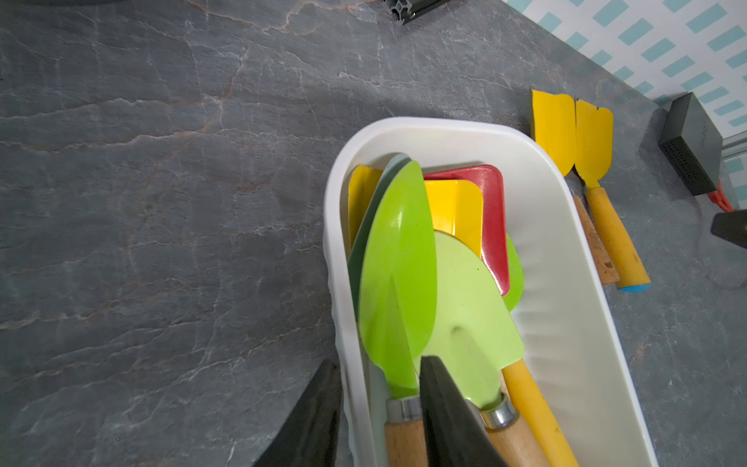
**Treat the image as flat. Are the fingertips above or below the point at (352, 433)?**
Above.

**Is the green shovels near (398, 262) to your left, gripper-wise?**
No.

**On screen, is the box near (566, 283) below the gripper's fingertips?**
No.

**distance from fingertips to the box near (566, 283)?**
16.2 cm.

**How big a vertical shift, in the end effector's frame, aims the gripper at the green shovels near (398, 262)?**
Up by 1.3 cm.

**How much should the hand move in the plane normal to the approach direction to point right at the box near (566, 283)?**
Right by 13.5 cm, down by 2.8 cm.

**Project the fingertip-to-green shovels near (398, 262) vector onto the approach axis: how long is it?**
5.0 cm.

